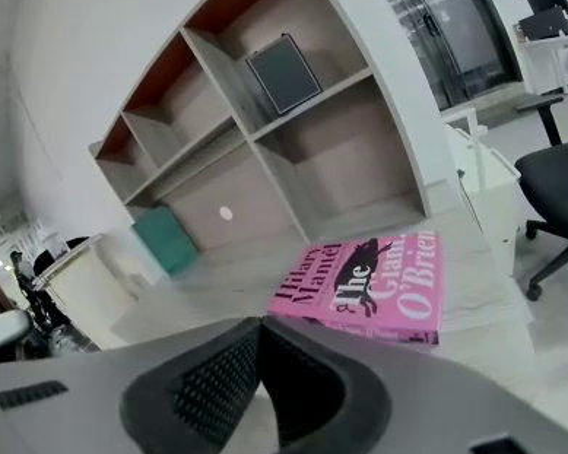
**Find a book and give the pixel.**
[364, 272]

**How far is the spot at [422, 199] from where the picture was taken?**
36.0 cm

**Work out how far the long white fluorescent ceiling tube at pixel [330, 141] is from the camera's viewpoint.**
can't see any long white fluorescent ceiling tube

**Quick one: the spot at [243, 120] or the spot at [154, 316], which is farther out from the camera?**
the spot at [154, 316]

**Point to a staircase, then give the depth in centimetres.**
not in frame

